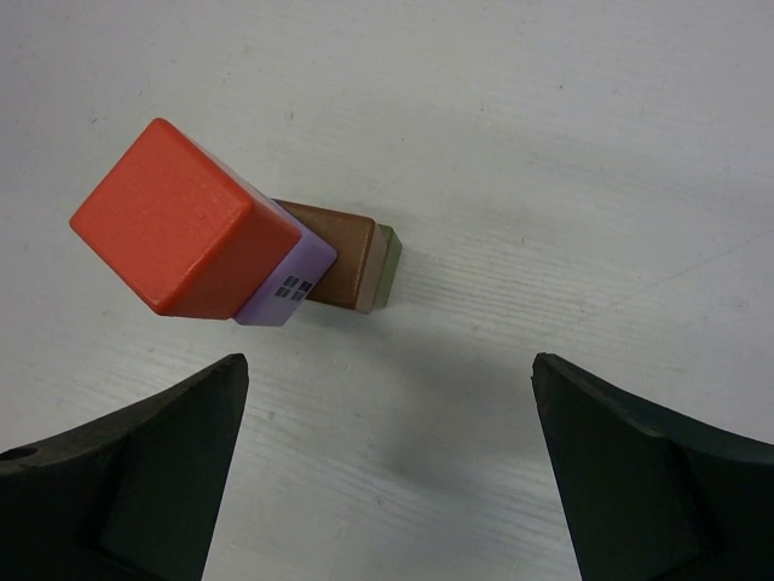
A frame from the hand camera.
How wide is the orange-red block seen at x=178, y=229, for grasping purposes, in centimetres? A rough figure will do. 4 centimetres
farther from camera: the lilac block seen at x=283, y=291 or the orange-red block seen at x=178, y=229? The lilac block is further.
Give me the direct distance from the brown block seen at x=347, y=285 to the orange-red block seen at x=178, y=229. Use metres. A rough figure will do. Best guess: 0.06 metres.
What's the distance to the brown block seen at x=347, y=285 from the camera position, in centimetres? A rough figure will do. Around 15 centimetres.
